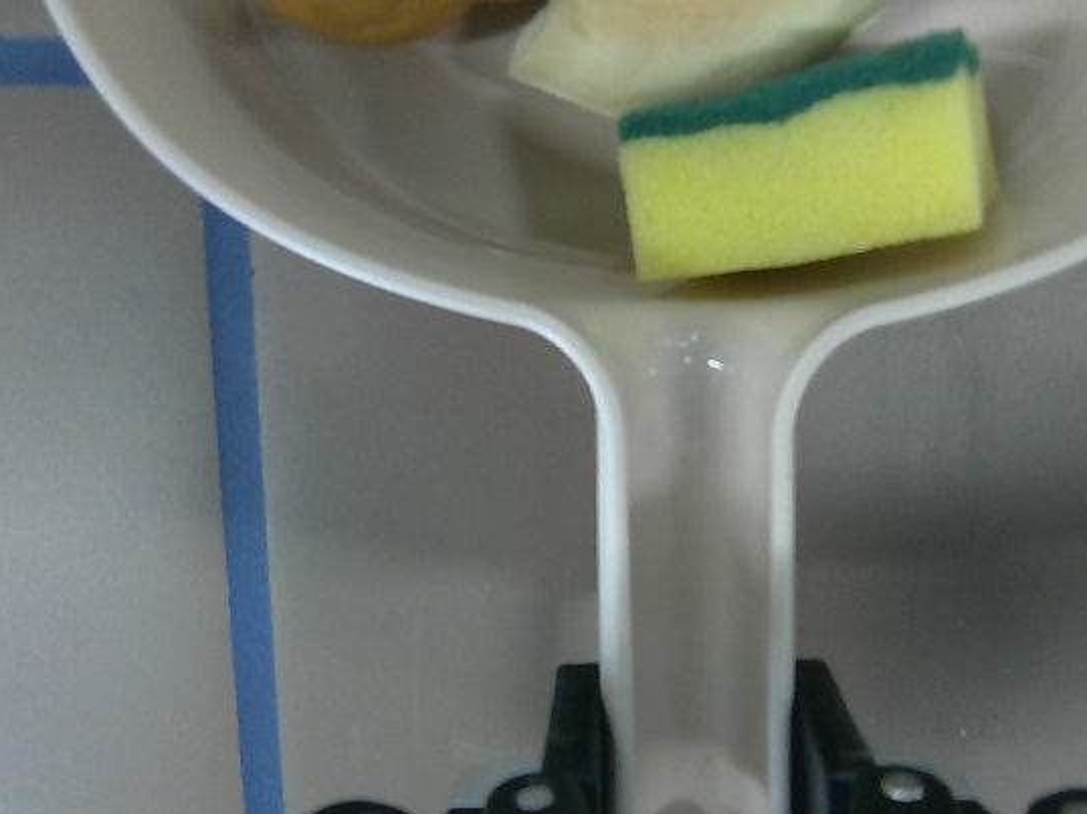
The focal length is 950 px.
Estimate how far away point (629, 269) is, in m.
0.184
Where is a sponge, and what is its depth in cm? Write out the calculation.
Pixel: (859, 152)
Edges: (791, 75), (825, 257)
Apparent size = √((825 - 791)² + (257 - 75)²) = 185 px
Actual size ≈ 3.0 cm
Depth = focal length · actual size / apparent size = 950 · 3.0 / 185 = 15.4 cm
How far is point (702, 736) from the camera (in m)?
0.148
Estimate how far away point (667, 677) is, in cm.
14.7
